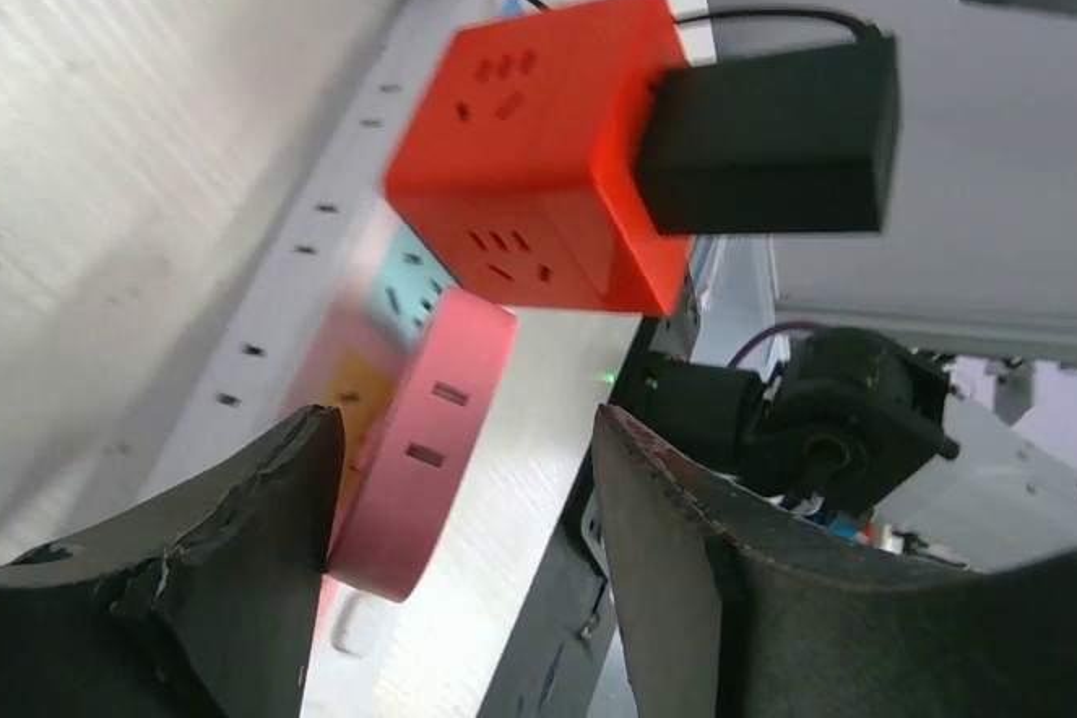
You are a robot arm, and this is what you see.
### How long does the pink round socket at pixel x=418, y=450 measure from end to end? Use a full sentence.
The span of the pink round socket at pixel x=418, y=450 along its longest direction is 2.4 inches.

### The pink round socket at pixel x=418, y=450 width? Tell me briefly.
The pink round socket at pixel x=418, y=450 measures 0.8 inches across.

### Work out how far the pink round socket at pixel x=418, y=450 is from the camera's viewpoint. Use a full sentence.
Judging by eye, the pink round socket at pixel x=418, y=450 is 5.4 inches from the camera.

